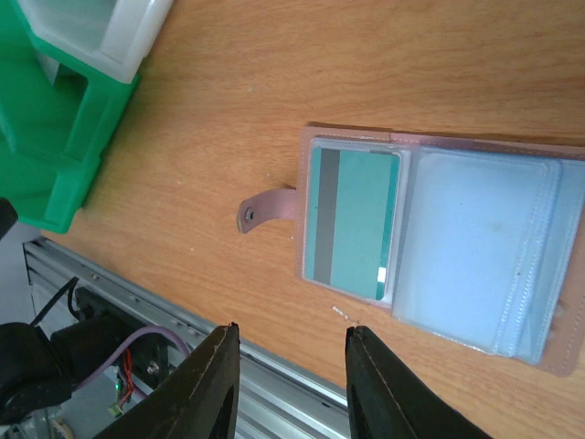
Query: The teal credit card is where the green compartment tray at pixel (58, 125) has to end up. Which way does it move, left or right?
Result: right
Query: Destination is the teal credit card. Moving the green compartment tray at pixel (58, 125) there: closer to the camera or farther from the camera?
Result: closer
